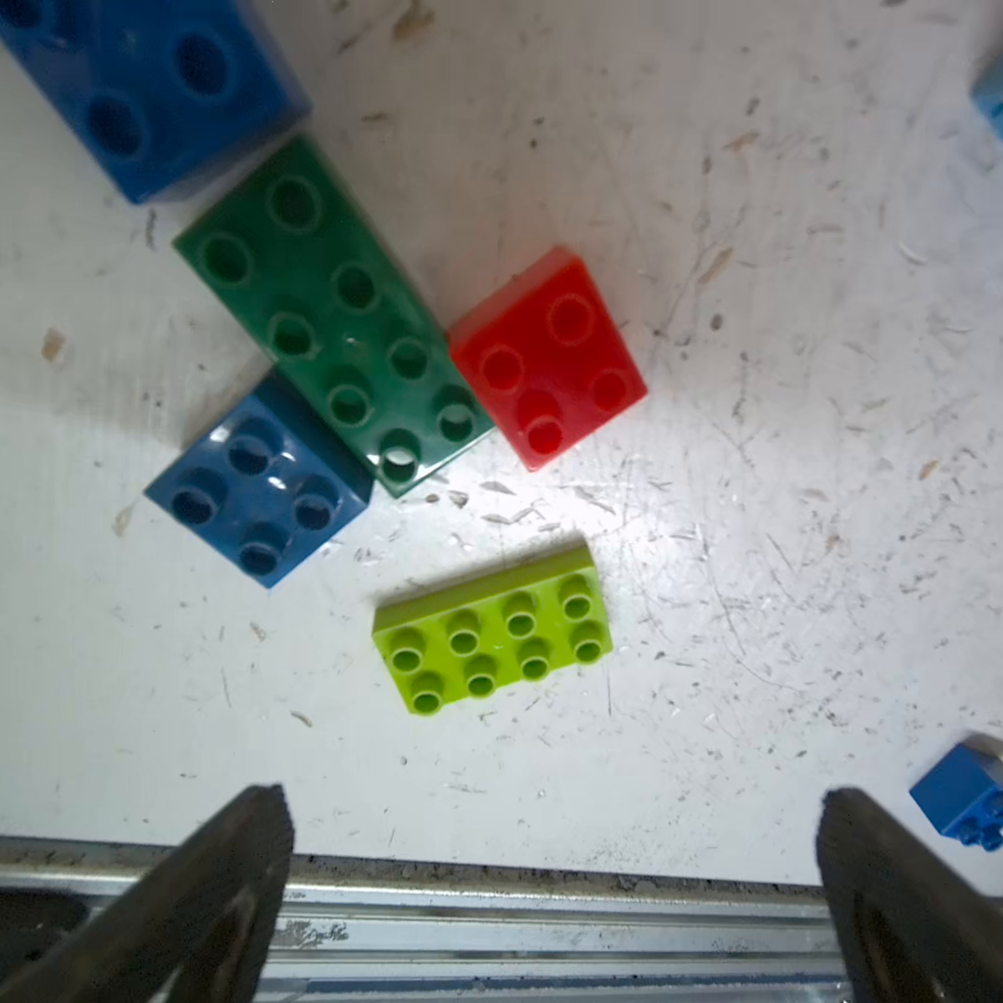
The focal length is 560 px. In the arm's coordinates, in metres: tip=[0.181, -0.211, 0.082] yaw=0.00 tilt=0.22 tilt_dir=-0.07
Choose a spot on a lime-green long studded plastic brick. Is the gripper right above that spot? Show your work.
Lime-green long studded plastic brick: at (492, 638)
Where the gripper would land: (503, 588)
Offset right in the image ≈ -0.004 m
Offset up in the image ≈ -0.016 m
Image right, in the arm's axes = (cos(yaw), sin(yaw)) = (cos(0.00), sin(0.00)) = (1.000, 0.000)
Image up, in the arm's axes = (-sin(yaw), cos(yaw)) = (0.000, 1.000)
Move = offset right * image right + offset up * image up = -0.004 * (1.000, 0.000) + (-0.016) * (0.000, 1.000) = (-0.004, -0.016) m
Target = tip + move = (0.181, -0.211) + (-0.004, -0.016) = (0.177, -0.227) m
Distance to move = sqrt((-0.004)^2 + (-0.016)^2) = 0.016 m
Lined up (within 0.02 m)? 0.016 < 0.02, so yes
